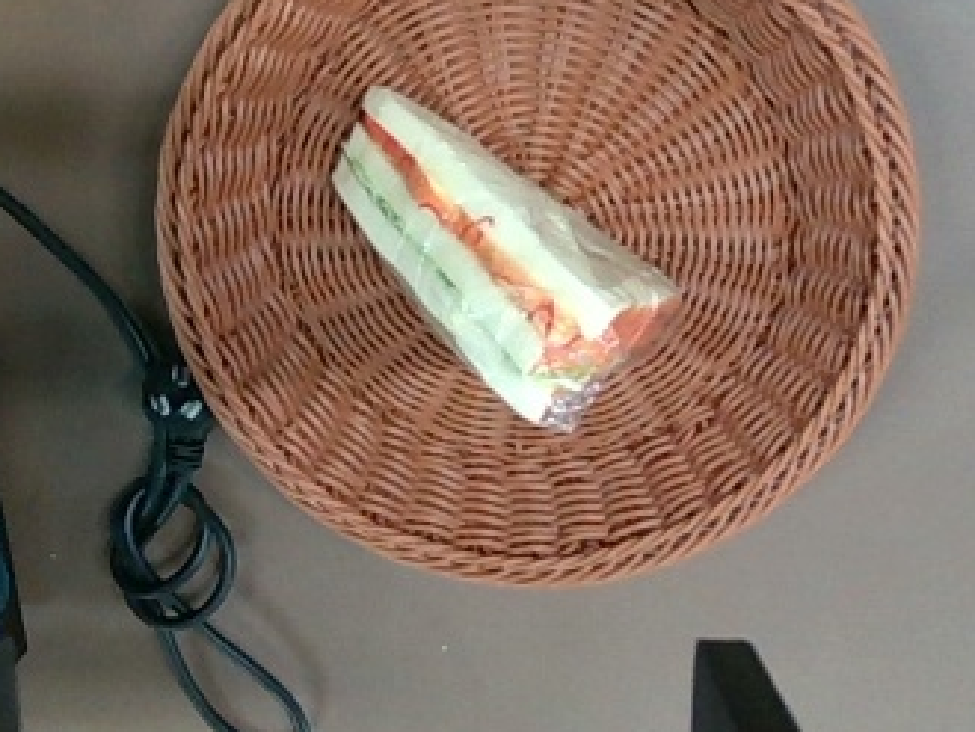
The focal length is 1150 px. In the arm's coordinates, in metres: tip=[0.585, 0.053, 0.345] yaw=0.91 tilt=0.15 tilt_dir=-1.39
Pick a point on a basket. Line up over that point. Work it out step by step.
Basket: at (754, 114)
Spot straight below the gripper: (484, 239)
Offset right in the picture: about 0.105 m
Offset up in the picture: about 0.035 m
Picture right, in the arm's axes = (cos(yaw), sin(yaw)) = (cos(0.91), sin(0.91)) = (0.614, 0.790)
Picture up, in the arm's axes = (-sin(yaw), cos(yaw)) = (-0.790, 0.614)
Move = offset right * picture right + offset up * picture up = 0.105 * (0.614, 0.790) + 0.035 * (-0.790, 0.614) = (0.037, 0.104) m
Target = tip + move = (0.585, 0.053) + (0.037, 0.104) = (0.622, 0.157) m
Length of the move = sqrt(0.037^2 + 0.104^2) = 0.110 m
Already lined up (within 0.02 m)? 0.110 >= 0.02, so no
